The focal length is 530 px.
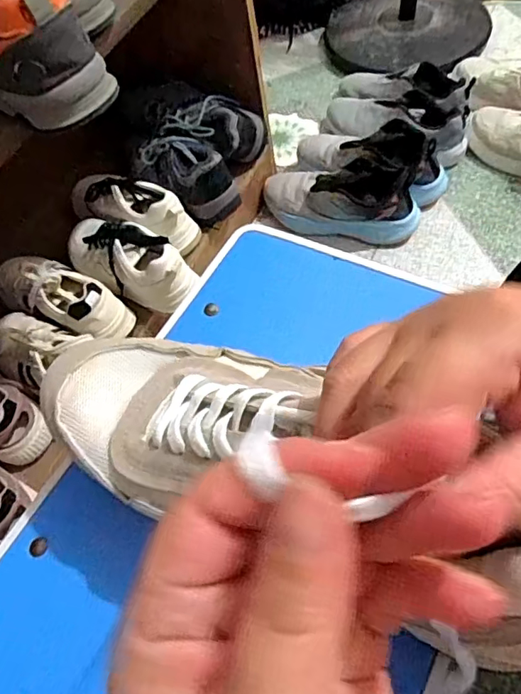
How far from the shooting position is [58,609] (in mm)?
291

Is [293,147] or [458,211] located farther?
[293,147]

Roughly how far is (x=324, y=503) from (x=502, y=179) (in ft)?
3.378

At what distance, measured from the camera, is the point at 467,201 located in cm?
95.6

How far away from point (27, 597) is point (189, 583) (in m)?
0.232

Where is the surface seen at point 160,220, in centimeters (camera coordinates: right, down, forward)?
(-14.9, -19.0, 78.9)

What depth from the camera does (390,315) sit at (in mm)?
357

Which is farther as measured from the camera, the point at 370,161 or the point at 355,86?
the point at 355,86

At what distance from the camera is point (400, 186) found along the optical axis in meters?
0.867

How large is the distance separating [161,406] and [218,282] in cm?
14.2

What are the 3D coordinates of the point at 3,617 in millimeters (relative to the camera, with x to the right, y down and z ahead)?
(-141, 149, 290)

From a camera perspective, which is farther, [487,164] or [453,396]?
[487,164]

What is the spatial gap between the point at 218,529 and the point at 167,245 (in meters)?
0.668

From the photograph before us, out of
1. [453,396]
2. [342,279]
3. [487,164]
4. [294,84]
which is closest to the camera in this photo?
[453,396]

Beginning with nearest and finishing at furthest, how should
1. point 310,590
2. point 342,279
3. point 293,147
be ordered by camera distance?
point 310,590
point 342,279
point 293,147

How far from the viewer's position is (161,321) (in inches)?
32.10

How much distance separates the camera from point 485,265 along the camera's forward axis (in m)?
0.887

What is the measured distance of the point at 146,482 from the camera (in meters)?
0.245

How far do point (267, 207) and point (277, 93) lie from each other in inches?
15.74

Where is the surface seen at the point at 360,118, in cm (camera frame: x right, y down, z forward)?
(19.9, -45.1, 104.2)

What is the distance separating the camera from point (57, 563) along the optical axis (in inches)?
11.76

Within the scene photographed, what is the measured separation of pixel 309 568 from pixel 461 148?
40.44 inches

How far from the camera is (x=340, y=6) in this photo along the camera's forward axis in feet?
4.262
